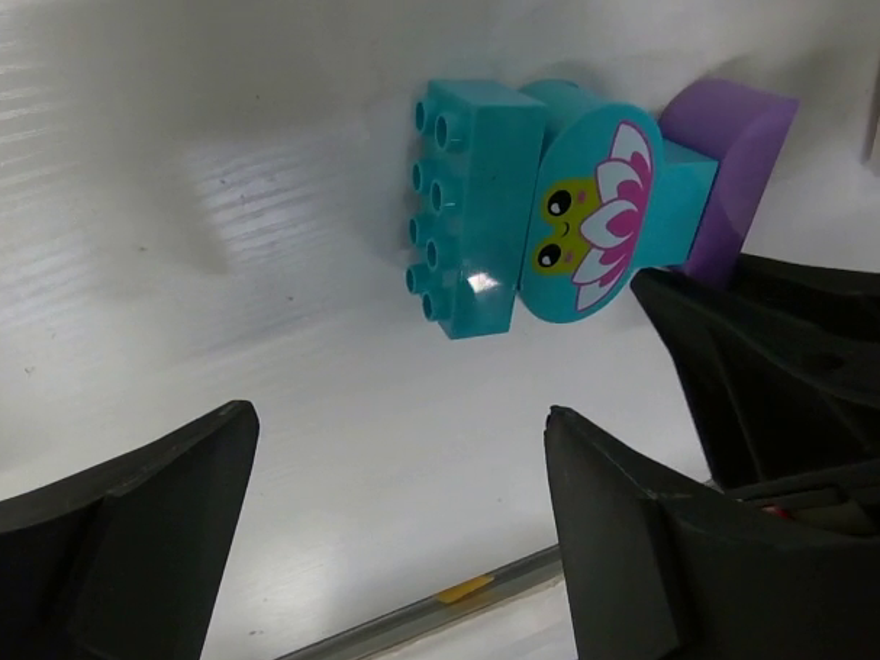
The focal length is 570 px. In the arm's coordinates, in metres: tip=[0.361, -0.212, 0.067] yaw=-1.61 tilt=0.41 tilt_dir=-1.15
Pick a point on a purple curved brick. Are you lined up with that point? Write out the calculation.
Purple curved brick: pixel (737, 124)
Going straight down, the gripper lands at: (339, 303)
Error right in the picture ≈ 0.111 m
Error up in the picture ≈ 0.056 m
Picture right, in the arm's axes = (cos(yaw), sin(yaw)) = (cos(-1.61), sin(-1.61)) = (-0.039, -0.999)
Picture up, in the arm's axes = (-sin(yaw), cos(yaw)) = (0.999, -0.039)
Move = error right · picture right + error up · picture up = 0.111 · (-0.039, -0.999) + 0.056 · (0.999, -0.039) = (0.052, -0.113) m
Goal = tip + move = (0.361, -0.212) + (0.052, -0.113) = (0.413, -0.325) m
Length of the move = √(0.052² + (-0.113)²) = 0.124 m
Lined up (within 0.02 m)? 0.124 ≥ 0.02, so no
